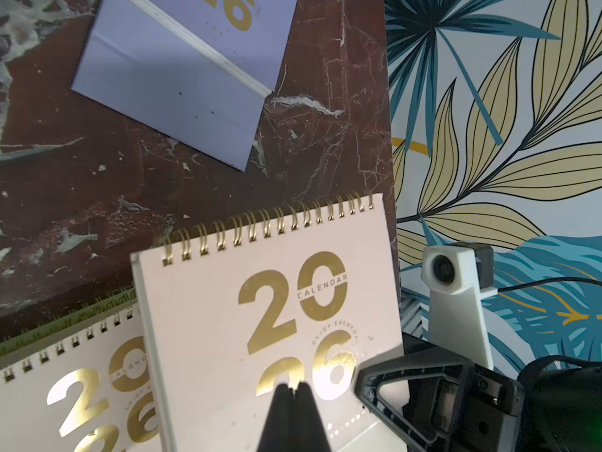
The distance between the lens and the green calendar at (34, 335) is 0.213 meters.
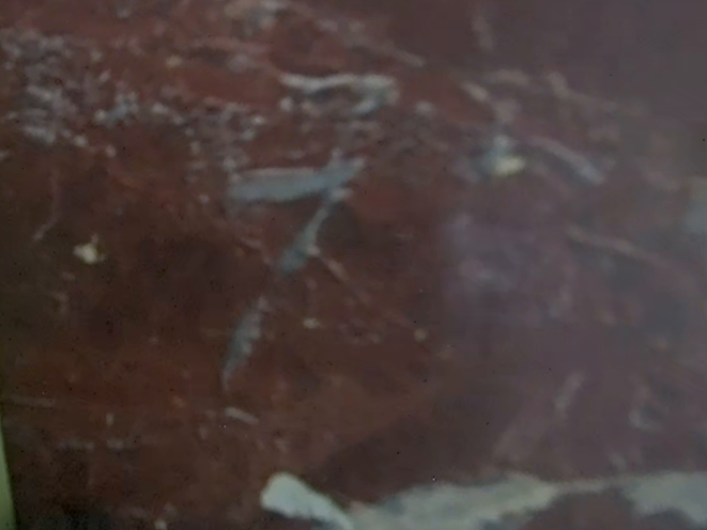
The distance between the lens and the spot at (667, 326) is 0.091 meters.
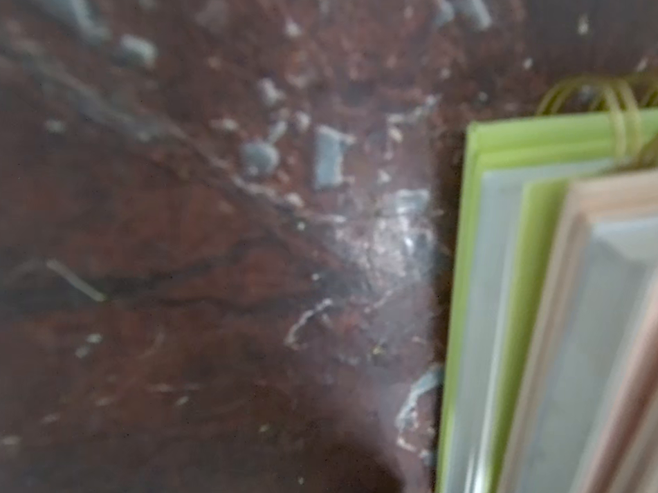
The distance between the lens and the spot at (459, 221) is 0.066 meters.
